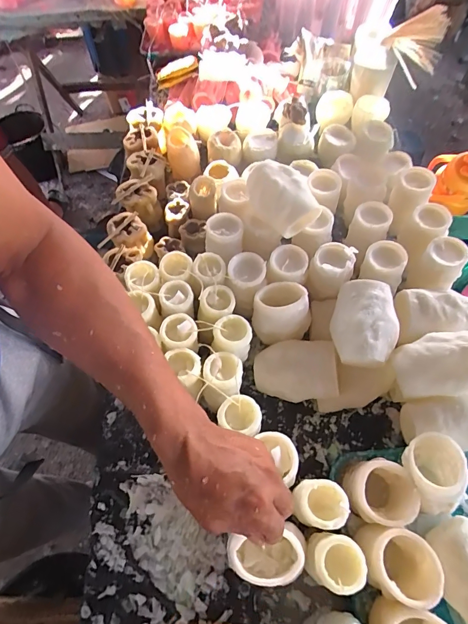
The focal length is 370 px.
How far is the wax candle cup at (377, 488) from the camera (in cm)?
44.4
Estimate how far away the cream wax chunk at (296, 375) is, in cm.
54.1
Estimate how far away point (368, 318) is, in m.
0.492
